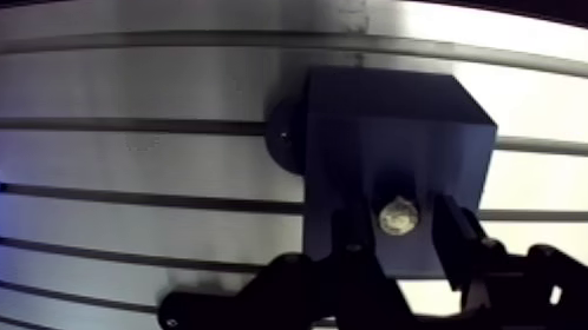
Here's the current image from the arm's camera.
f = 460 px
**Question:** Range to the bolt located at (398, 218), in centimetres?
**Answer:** ~17.4 centimetres

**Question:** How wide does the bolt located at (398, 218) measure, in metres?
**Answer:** ~0.016 metres

